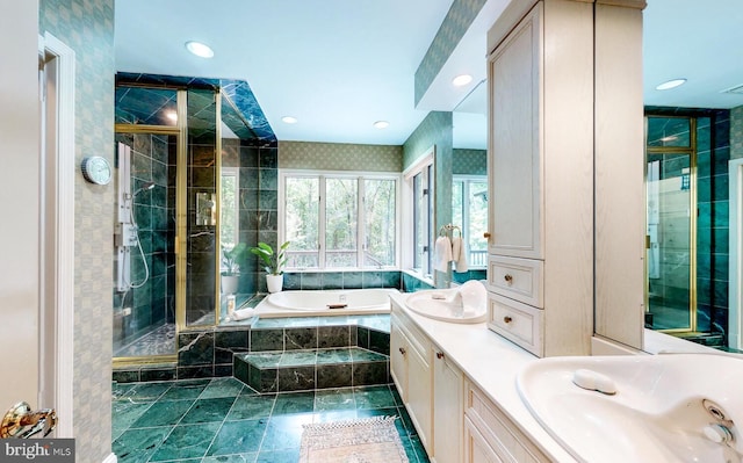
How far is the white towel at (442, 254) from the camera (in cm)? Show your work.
Edges: (443, 236), (443, 272)
Real span ≈ 28.8 cm
Span in pixels = 272 - 236 = 36 px
Focal length ≈ 290 px
Depth = focal length · real span / span in pixels = 290 · 28.8 / 36 = 232.0 cm
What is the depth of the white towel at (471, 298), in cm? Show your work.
Edges: (473, 280), (473, 316)
Real span ≈ 22.6 cm
Span in pixels = 316 - 280 = 36 px
Depth = focal length · real span / span in pixels = 290 · 22.6 / 36 = 182.1 cm
